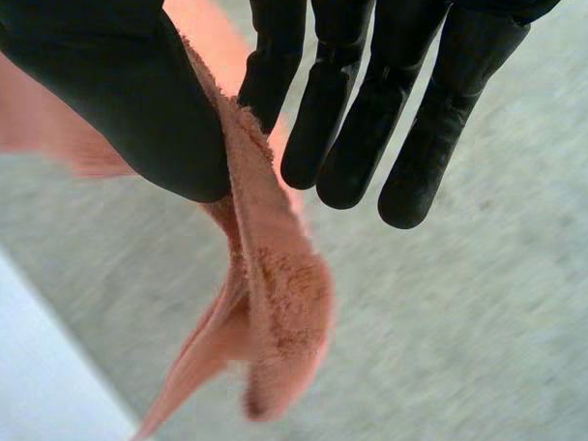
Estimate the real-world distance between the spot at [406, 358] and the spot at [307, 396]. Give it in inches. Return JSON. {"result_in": 6.0}
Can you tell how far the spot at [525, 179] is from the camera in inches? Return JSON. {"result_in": 21.9}
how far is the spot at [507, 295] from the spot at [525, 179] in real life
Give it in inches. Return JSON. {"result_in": 6.7}
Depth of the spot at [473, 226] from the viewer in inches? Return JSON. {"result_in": 21.9}
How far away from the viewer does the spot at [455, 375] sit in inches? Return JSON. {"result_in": 20.8}
